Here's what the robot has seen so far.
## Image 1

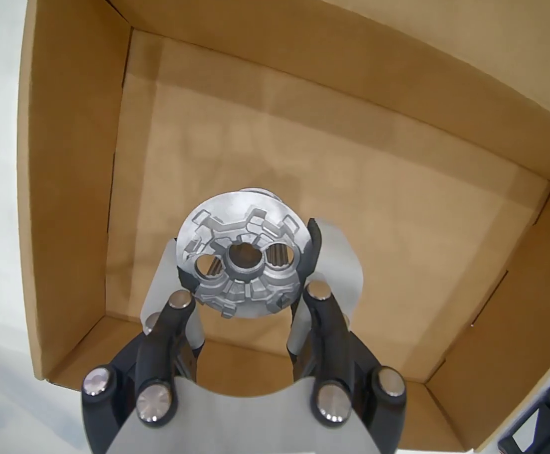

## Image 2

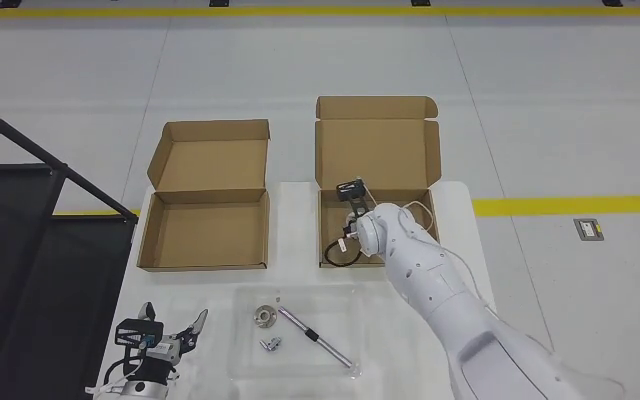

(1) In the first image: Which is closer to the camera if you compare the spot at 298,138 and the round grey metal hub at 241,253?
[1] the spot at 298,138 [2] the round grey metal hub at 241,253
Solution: 2
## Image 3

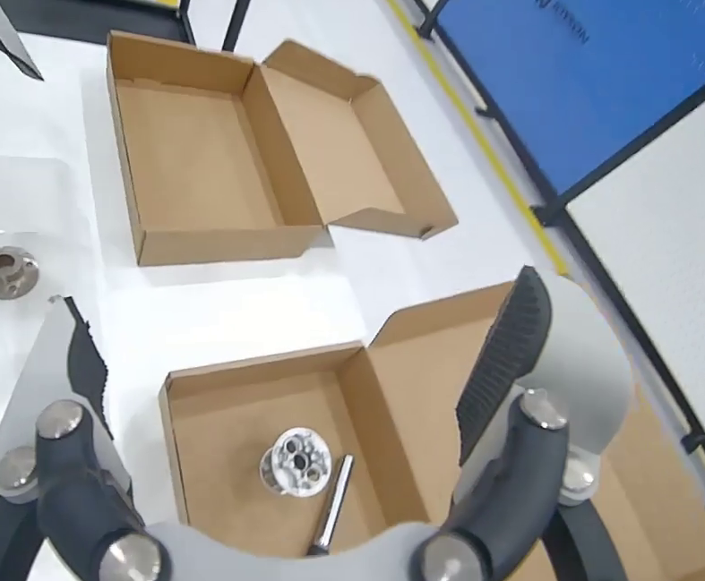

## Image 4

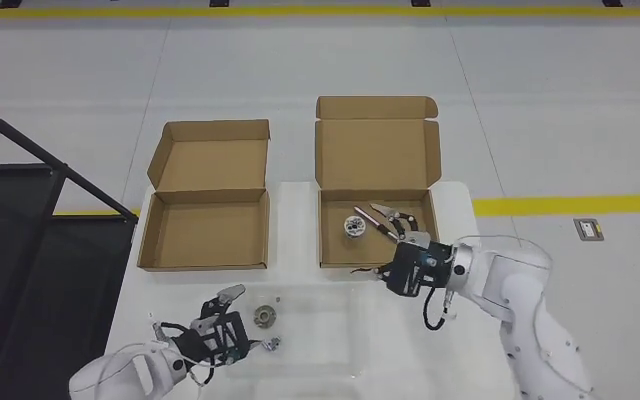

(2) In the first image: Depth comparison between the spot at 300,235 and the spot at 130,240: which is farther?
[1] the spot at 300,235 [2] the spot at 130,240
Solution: 2
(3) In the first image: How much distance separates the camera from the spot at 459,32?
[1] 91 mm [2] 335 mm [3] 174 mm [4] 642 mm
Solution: 1
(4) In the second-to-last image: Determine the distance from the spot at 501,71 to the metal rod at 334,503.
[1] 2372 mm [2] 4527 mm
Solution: 1
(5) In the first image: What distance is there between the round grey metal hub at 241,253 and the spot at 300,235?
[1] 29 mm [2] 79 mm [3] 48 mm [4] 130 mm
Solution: 1
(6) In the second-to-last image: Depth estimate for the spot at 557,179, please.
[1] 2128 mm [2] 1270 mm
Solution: 1
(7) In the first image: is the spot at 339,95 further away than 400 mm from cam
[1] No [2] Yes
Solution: 1
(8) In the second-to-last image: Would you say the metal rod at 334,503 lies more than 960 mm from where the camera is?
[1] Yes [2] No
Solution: 2
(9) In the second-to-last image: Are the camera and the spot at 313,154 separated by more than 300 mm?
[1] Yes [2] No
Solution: 1
